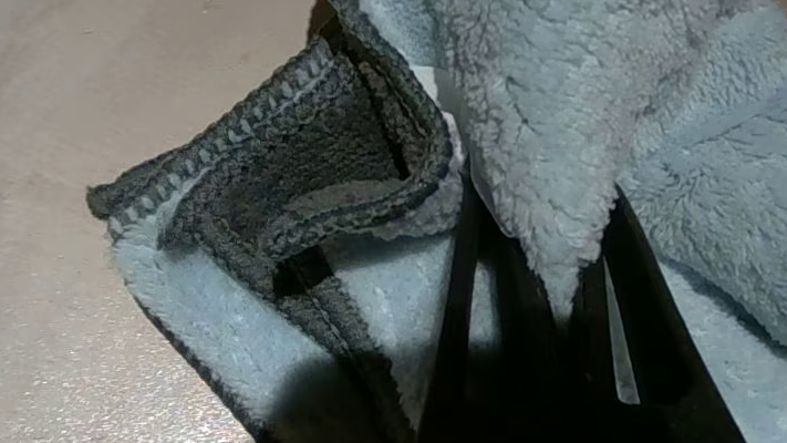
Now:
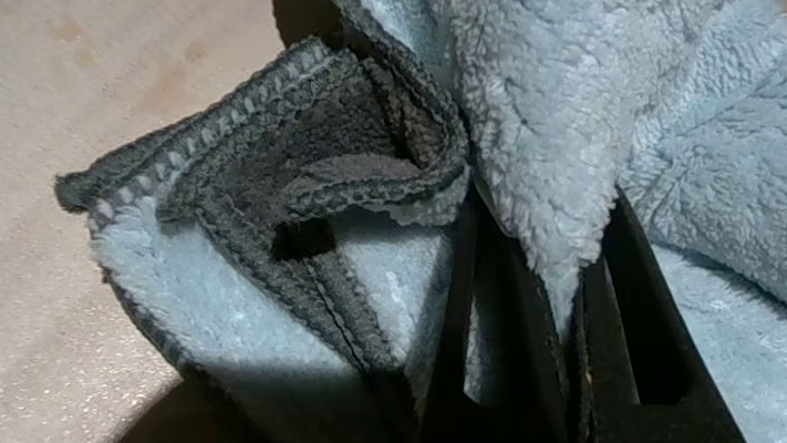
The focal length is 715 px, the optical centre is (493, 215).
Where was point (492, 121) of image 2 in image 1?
moved
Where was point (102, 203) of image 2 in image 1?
moved
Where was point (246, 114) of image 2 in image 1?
moved
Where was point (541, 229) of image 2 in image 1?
moved
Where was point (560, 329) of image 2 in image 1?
moved
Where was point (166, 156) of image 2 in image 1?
moved
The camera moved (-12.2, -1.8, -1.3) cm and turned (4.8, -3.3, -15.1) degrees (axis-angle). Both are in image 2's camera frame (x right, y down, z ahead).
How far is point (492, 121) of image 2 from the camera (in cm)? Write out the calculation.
Same point in image 1: it moved, so can't triangulate
Depth by eye ≈ 10.1 cm
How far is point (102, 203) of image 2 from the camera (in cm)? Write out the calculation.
Same point in image 1: it moved, so can't triangulate
Depth by eye ≈ 10.7 cm
